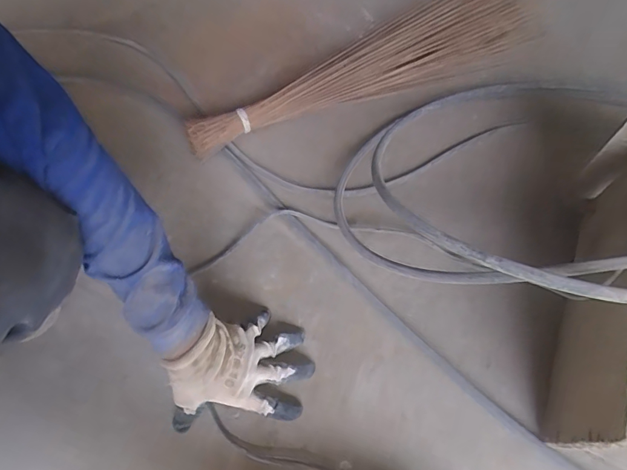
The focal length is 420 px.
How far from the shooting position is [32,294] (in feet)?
0.897

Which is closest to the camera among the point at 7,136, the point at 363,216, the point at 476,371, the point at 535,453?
the point at 7,136

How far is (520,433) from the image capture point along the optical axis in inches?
18.52

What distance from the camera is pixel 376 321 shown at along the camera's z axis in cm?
55.4

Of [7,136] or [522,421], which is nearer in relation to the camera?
[7,136]

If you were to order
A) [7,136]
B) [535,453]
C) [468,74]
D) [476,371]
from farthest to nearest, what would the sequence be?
1. [468,74]
2. [476,371]
3. [535,453]
4. [7,136]

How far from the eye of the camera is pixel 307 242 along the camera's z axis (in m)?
0.621

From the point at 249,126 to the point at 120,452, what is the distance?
501mm

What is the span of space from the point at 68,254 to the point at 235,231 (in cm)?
34.8

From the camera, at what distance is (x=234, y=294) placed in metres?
0.587

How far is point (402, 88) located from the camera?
76.6 cm

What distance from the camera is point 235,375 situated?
1.520 ft

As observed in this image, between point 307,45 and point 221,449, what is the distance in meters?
0.742

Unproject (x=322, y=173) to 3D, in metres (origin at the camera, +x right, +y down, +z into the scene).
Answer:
(0.015, -0.101, 0.705)

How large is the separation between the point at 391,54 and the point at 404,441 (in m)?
0.613

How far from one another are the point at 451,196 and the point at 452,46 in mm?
308

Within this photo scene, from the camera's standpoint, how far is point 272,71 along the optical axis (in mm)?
807

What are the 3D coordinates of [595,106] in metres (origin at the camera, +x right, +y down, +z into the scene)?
(0.464, -0.210, 0.710)

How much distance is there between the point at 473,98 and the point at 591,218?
28.1cm

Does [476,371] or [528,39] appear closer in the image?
[476,371]

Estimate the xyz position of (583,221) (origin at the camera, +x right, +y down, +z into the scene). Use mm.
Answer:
(365, -17, 576)

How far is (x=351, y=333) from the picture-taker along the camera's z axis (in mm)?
550

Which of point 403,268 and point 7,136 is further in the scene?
point 403,268
